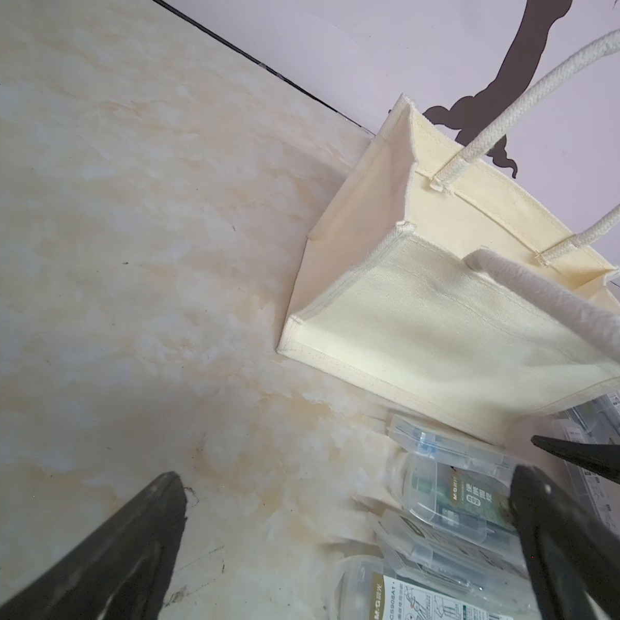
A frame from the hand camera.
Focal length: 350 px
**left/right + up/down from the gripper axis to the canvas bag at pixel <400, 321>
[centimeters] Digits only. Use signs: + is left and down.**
(-3.7, 2.7)

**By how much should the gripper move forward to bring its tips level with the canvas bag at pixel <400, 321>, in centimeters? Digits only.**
13.3

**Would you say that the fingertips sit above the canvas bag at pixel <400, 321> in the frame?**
no

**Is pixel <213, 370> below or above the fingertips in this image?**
above

